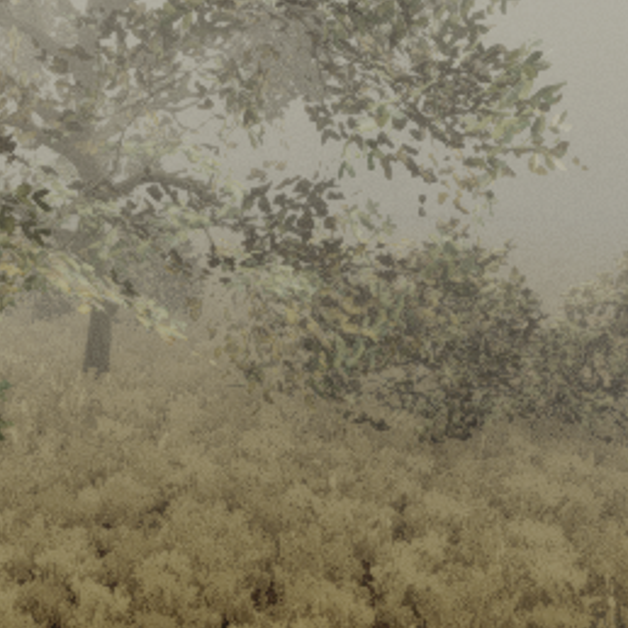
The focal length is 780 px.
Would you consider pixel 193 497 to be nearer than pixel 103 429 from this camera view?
Yes

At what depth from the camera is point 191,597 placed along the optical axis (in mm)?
7768

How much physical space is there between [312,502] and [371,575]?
1.19m

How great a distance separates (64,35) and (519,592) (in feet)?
45.6

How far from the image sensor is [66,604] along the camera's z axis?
7.50 meters

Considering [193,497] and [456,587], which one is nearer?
[456,587]

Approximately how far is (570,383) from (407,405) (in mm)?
2612

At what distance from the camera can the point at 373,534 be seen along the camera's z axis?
392 inches

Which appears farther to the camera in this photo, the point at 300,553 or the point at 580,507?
the point at 580,507

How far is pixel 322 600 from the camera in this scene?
801 cm

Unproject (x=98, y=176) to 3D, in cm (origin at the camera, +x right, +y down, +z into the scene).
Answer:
(-390, -248, 1339)

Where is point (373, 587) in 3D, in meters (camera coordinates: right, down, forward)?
(0.52, 2.98, 9.57)

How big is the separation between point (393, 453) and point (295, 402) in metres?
2.44

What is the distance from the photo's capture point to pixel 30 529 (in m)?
8.50

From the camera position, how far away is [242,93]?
8983 mm

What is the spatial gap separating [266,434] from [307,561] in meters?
3.20

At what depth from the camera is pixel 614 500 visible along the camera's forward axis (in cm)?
1268

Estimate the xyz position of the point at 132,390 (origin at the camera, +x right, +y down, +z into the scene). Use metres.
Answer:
(-3.16, 1.28, 13.25)

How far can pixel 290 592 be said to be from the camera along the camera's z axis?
8636mm

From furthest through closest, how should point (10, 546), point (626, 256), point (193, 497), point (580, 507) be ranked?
1. point (626, 256)
2. point (580, 507)
3. point (193, 497)
4. point (10, 546)

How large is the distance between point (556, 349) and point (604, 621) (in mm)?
5305

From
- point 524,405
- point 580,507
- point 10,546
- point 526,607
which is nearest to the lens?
point 10,546

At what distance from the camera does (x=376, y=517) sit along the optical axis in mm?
10517
